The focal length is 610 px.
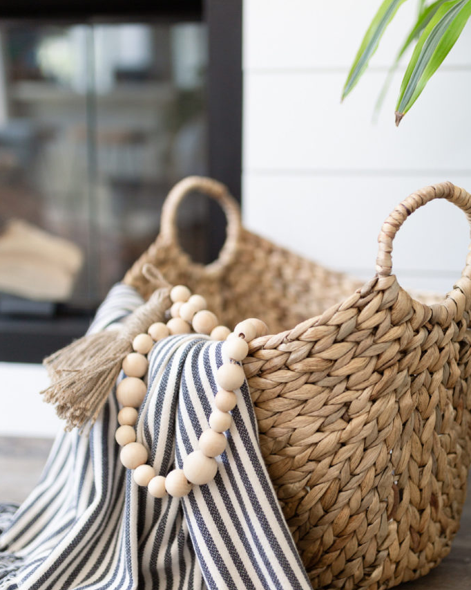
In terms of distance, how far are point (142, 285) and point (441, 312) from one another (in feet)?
1.48

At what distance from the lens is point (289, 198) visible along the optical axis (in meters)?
1.14

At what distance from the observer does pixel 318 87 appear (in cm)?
110

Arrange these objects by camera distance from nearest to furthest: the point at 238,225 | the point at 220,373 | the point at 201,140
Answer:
the point at 220,373
the point at 238,225
the point at 201,140

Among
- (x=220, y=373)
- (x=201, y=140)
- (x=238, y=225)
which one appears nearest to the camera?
(x=220, y=373)

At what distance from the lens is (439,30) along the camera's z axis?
0.66 m

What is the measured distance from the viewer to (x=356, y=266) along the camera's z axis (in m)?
1.14

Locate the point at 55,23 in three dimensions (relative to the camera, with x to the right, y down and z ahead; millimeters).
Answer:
(-366, -552, 1240)

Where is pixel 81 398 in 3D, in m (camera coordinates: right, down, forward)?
(-0.17, 0.11, 0.66)

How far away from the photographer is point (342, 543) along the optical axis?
0.63 metres

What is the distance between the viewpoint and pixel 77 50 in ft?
4.14

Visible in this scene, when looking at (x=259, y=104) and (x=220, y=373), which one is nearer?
(x=220, y=373)

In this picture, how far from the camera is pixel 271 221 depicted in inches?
45.4

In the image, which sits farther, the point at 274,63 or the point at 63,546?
the point at 274,63

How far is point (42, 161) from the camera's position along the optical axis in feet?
4.35

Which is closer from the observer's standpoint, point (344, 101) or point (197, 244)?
point (344, 101)

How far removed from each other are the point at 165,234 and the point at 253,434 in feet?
1.43

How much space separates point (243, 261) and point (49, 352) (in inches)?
18.9

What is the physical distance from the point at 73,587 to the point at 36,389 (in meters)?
0.69

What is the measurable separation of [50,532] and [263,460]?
0.97 ft

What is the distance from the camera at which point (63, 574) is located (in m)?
0.65

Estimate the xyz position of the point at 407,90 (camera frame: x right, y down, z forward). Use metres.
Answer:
(0.18, -0.22, 0.64)

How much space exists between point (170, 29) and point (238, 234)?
1.61 ft
